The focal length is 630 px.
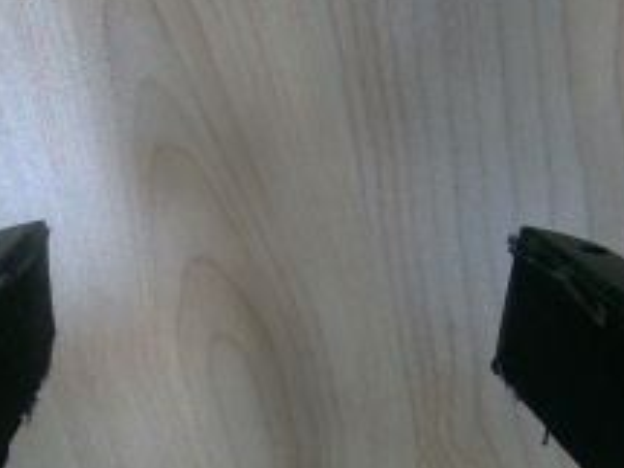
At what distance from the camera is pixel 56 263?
5.96 inches

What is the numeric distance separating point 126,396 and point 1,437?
3.52 inches

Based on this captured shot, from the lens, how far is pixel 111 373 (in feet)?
0.527

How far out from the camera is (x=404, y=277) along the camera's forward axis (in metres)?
0.170

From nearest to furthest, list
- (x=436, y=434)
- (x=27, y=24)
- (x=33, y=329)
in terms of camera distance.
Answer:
(x=33, y=329) < (x=27, y=24) < (x=436, y=434)

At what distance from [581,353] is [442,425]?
0.330 ft

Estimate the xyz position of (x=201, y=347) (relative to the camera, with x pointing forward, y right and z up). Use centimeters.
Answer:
(16.4, -2.9, -3.0)

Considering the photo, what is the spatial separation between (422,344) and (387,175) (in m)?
0.047

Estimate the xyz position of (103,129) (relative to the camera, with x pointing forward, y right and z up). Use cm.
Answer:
(14.6, -5.0, 2.5)

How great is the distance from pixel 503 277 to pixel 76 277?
0.111 m

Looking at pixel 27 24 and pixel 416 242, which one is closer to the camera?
pixel 27 24

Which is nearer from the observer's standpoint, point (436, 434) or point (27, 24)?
point (27, 24)

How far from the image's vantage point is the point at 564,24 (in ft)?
0.532

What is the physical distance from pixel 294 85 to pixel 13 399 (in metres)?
0.100

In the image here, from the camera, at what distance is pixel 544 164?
0.556ft

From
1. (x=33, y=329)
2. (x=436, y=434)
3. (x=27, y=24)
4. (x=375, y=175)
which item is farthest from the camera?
(x=436, y=434)

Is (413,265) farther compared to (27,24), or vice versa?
(413,265)

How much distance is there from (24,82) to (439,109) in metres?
0.100

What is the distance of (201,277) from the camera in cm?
15.9

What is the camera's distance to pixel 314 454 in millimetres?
177

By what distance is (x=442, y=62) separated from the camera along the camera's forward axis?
15.8cm

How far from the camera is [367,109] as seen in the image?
0.158m

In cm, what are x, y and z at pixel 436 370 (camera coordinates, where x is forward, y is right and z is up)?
(17.8, 3.3, -3.7)
